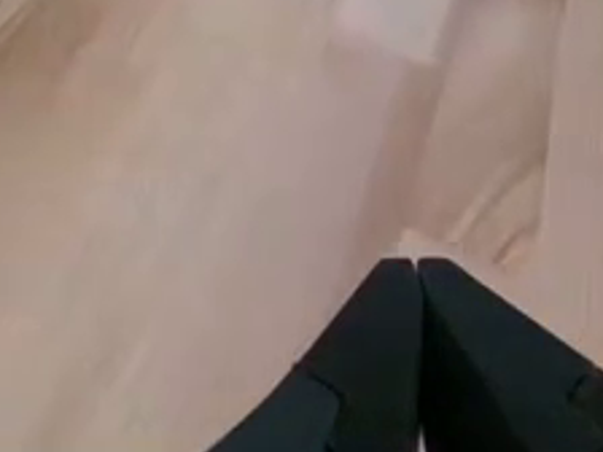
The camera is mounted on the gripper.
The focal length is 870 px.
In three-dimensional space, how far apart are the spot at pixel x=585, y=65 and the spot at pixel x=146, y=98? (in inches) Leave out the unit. 7.6
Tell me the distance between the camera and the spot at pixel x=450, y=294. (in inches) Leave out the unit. 3.7
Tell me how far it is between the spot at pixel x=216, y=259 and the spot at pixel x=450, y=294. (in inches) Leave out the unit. 6.5
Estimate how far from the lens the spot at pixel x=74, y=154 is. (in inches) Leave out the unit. 10.2
